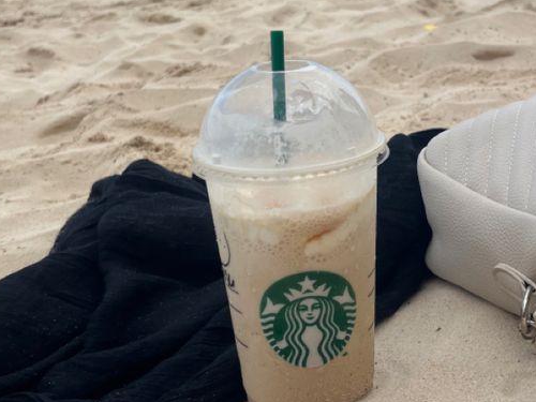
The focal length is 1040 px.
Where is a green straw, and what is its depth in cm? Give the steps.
Pixel: (279, 75)
Edge pixels: (277, 31), (280, 121)
Size in the image = sqrt((280 - 277)**2 + (121 - 31)**2) = 90 px
Real size ~ 4.6 cm
Distance from the camera = focal length * real size / size in the image = 1040 * 4.6 / 90 = 53.2 cm
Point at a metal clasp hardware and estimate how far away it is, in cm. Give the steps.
Pixel: (526, 311)
Edge pixels: (527, 278), (527, 341)
Size in the image = 341 - 278 = 63 px
Real size ~ 3.5 cm
Distance from the camera = focal length * real size / size in the image = 1040 * 3.5 / 63 = 57.8 cm
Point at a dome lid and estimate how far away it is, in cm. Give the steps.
Pixel: (294, 137)
Edge pixels: (202, 133), (371, 116)
Size in the image = sqrt((371 - 202)**2 + (133 - 116)**2) = 170 px
Real size ~ 8.7 cm
Distance from the camera = focal length * real size / size in the image = 1040 * 8.7 / 170 = 53.2 cm
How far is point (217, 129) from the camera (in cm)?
53.4
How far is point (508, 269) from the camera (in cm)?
58.3
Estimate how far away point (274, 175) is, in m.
0.510
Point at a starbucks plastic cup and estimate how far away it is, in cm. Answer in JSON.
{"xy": [296, 232], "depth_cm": 52.2}
